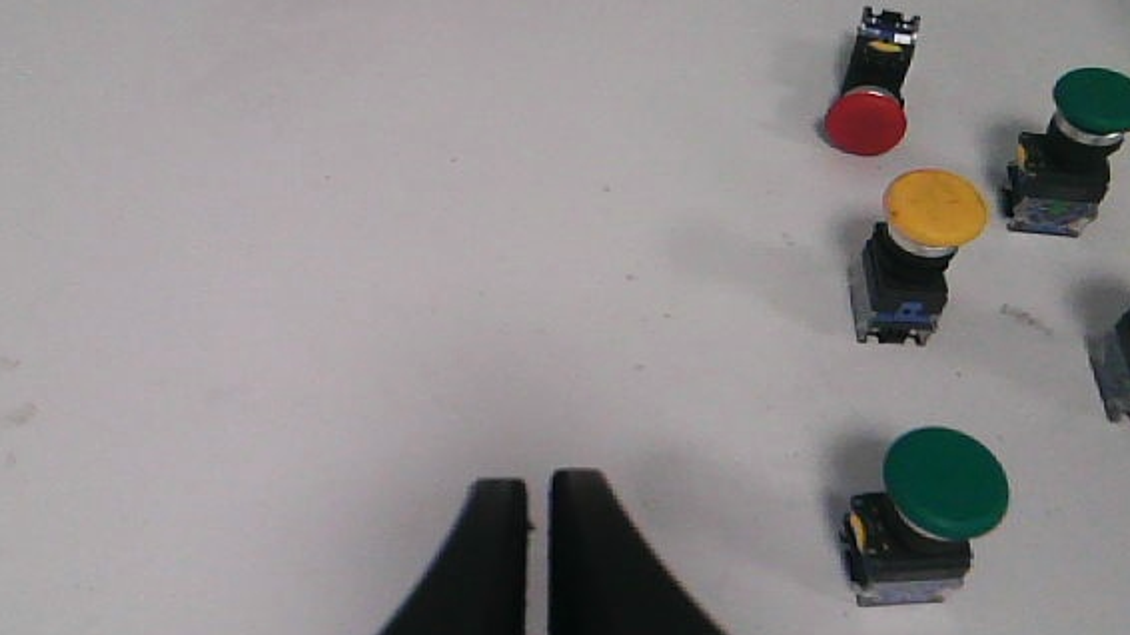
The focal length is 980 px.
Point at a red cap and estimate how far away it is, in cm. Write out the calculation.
Position in the image: (867, 116)
Endpoints: (825, 121), (905, 121)
Size in the image = 905 − 825 = 80 px
Actual size ≈ 3.7 cm
Distance = focal length × actual size ÷ size in the image = 980 × 3.7 ÷ 80 = 45.3 cm
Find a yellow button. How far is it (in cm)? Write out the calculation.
Position in the image: (933, 206)
Endpoints: (885, 208), (985, 208)
Size in the image = 985 − 885 = 100 px
Actual size ≈ 3.7 cm
Distance = focal length × actual size ÷ size in the image = 980 × 3.7 ÷ 100 = 36.3 cm
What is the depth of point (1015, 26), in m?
0.552
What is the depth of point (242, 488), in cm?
38.3
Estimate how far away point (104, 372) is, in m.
0.415
